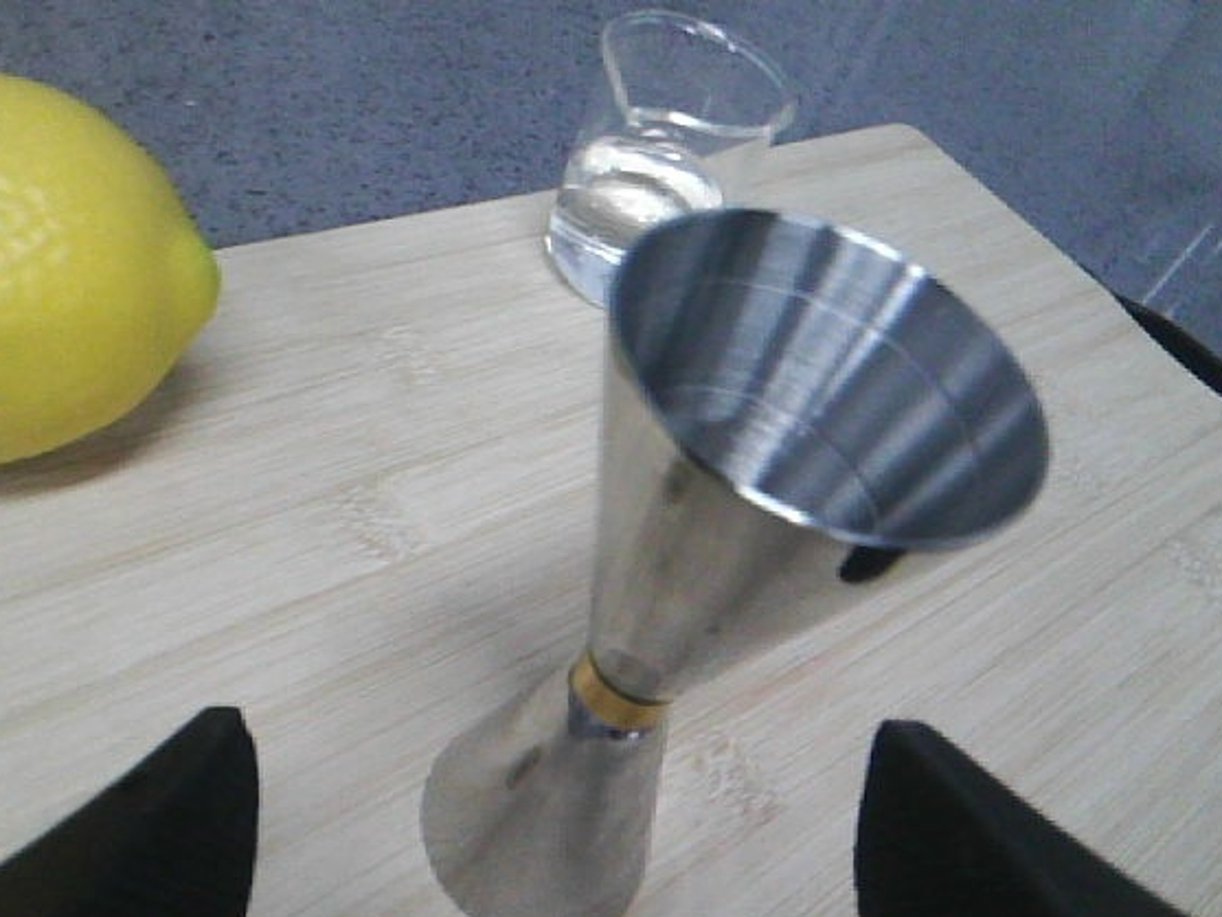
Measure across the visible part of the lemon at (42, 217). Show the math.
Actual span ≈ 5.9 cm
Endpoints: (42, 86), (42, 450)
Span in pixels = 450 − 86 = 364 px
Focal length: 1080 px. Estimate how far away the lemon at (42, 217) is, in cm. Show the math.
Distance = focal length × actual span ÷ span in pixels = 1080 × 5.9 ÷ 364 = 17.5 cm
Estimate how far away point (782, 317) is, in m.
0.133
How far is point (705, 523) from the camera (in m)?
0.102
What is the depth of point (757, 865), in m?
0.197
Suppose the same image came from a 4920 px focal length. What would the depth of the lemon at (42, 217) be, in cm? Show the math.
Distance = focal length × actual span ÷ span in pixels = 4920 × 5.9 ÷ 364 = 79.7 cm
